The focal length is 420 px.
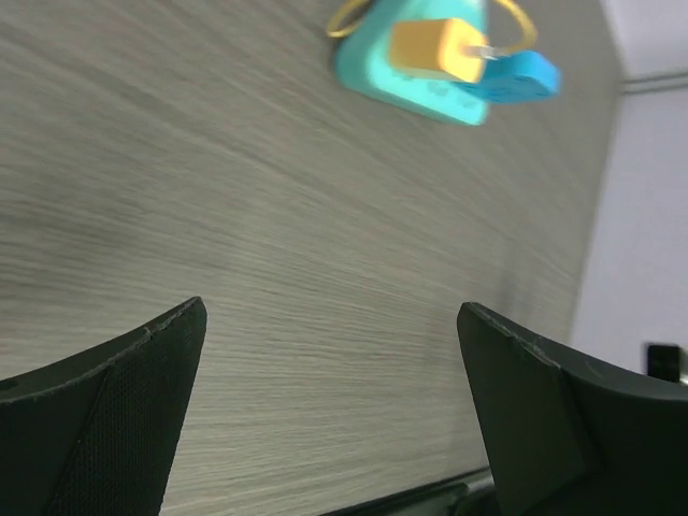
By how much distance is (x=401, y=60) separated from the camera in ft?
0.807

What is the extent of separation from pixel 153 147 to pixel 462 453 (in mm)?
438

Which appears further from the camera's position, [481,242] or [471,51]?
[481,242]

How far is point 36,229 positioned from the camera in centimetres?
16.5

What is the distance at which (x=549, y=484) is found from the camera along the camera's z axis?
0.089 m

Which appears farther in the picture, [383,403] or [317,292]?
[383,403]

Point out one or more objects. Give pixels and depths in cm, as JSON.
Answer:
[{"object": "orange plug", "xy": [435, 51], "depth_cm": 23.1}, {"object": "teal socket", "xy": [398, 85], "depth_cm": 25.9}]

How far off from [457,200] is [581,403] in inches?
12.56

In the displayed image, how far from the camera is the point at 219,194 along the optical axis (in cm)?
21.8

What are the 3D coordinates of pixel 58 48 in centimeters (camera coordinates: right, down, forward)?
(-11.1, -8.2, 16.2)

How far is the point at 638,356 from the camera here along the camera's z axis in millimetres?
703

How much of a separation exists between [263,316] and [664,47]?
0.809 meters

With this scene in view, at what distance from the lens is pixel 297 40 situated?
0.780 feet

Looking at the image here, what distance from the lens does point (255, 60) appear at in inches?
8.70

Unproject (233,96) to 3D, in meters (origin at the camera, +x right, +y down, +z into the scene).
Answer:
(-0.057, -0.084, 0.216)

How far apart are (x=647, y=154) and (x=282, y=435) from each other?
33.01 inches

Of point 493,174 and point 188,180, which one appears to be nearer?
point 188,180

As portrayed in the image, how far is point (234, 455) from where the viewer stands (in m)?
0.246
